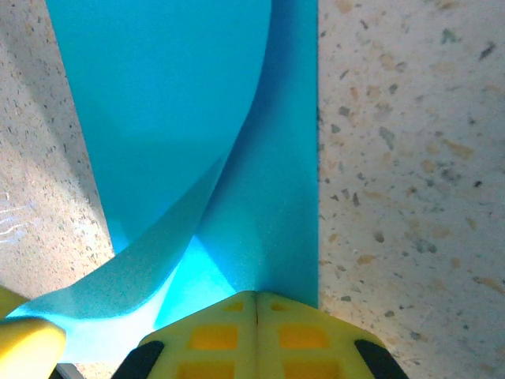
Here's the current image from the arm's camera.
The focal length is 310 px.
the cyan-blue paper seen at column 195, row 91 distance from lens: 85 mm
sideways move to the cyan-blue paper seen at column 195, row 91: left: 18 mm
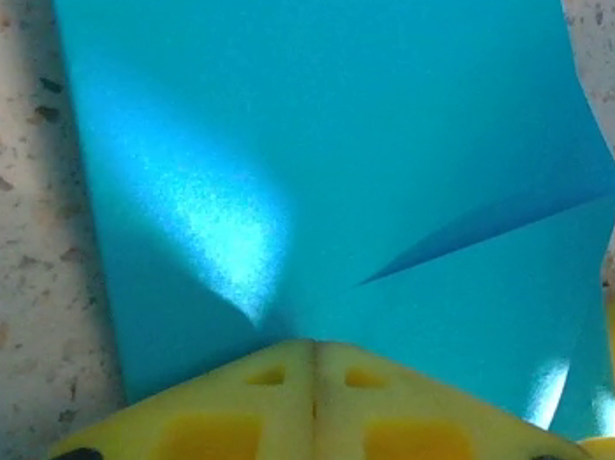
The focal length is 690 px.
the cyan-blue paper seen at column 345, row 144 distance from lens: 99 mm
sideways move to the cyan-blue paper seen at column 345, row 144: right: 4 mm
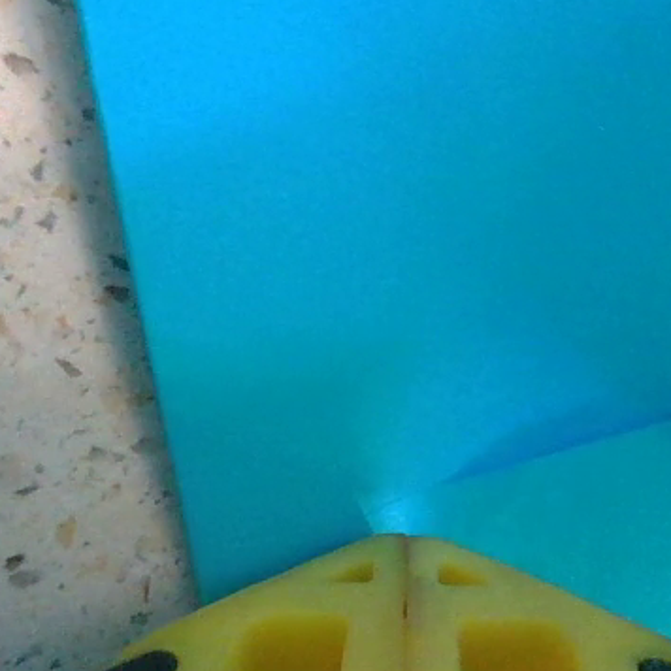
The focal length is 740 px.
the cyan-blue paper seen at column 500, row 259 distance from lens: 103 mm
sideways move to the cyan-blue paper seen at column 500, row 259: right: 13 mm
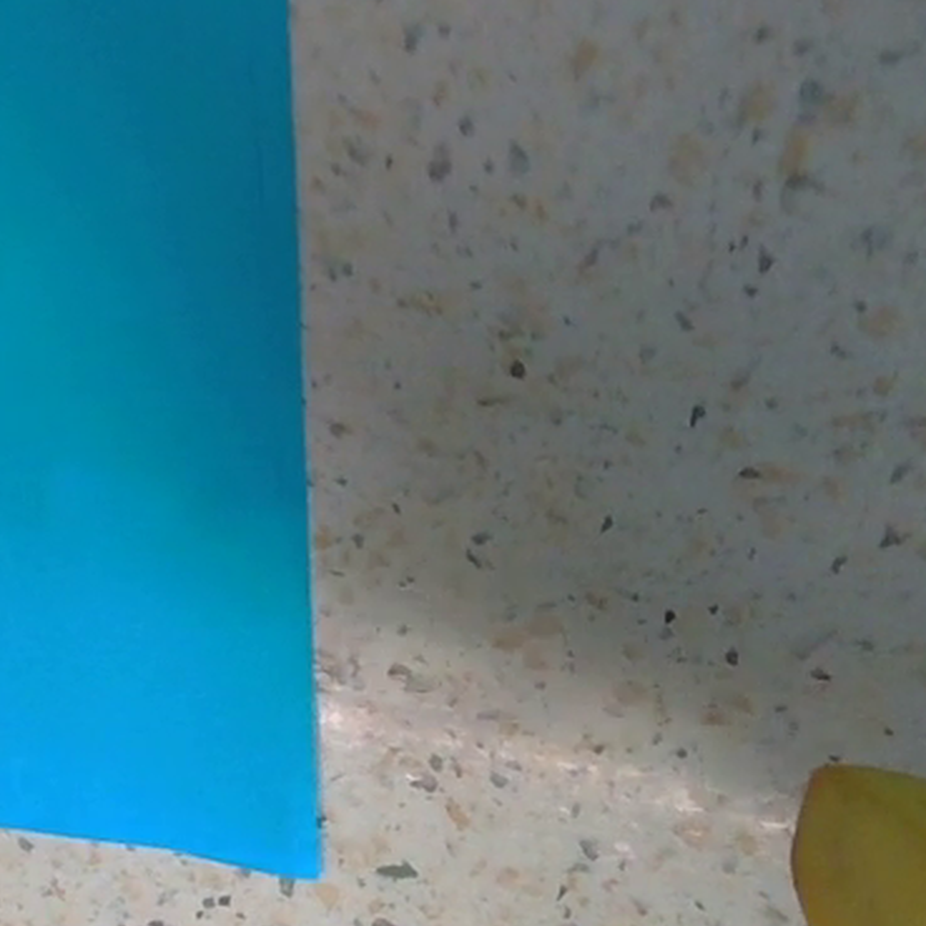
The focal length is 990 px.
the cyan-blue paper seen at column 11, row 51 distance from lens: 145 mm
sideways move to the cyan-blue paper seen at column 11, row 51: left: 49 mm
